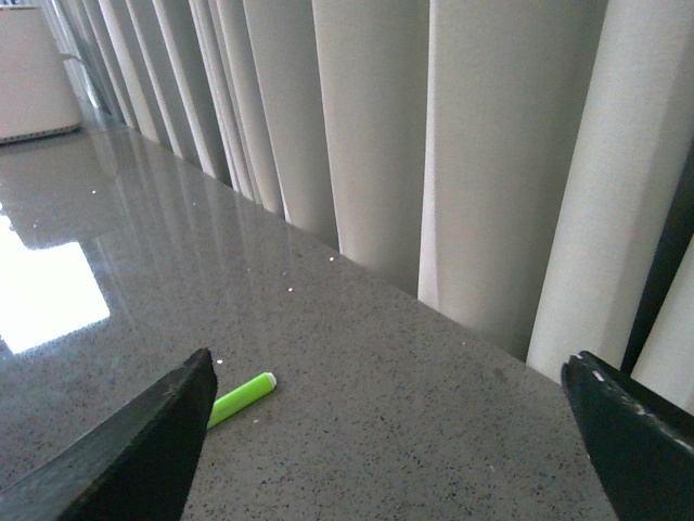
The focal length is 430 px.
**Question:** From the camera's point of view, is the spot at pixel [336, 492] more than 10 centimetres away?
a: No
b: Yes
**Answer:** b: Yes

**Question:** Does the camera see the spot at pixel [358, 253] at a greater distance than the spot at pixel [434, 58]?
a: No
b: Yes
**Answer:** b: Yes

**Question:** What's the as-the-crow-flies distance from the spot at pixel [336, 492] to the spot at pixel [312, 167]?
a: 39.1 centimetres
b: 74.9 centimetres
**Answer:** a: 39.1 centimetres

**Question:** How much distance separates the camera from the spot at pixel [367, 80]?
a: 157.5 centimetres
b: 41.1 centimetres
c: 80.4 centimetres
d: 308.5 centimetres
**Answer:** b: 41.1 centimetres

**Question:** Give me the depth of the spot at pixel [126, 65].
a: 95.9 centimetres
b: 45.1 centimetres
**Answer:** a: 95.9 centimetres

